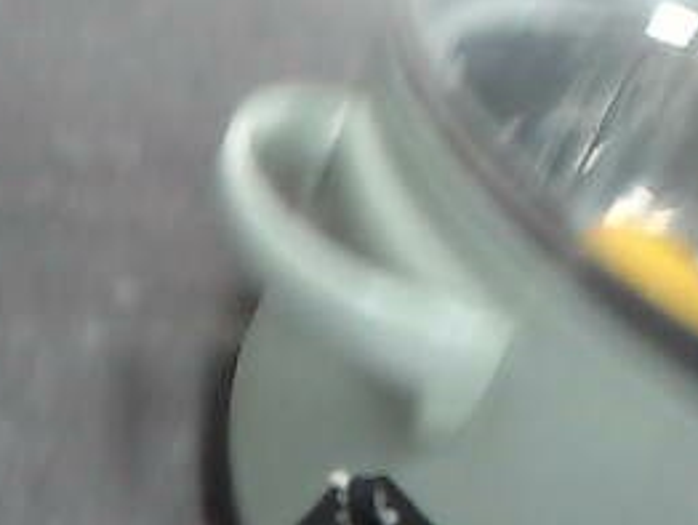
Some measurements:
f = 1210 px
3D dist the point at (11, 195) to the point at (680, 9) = 22.2 cm
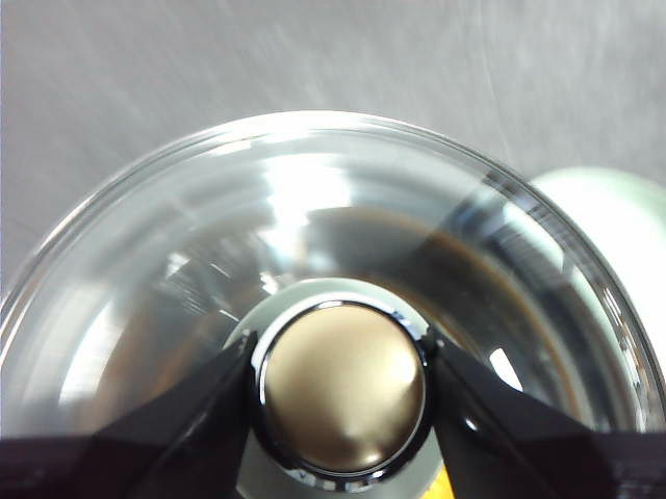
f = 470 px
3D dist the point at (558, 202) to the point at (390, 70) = 21.4 cm
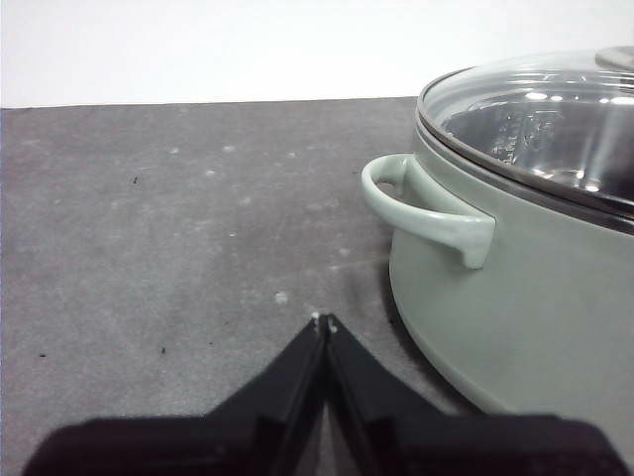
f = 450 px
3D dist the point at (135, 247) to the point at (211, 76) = 42.3 cm
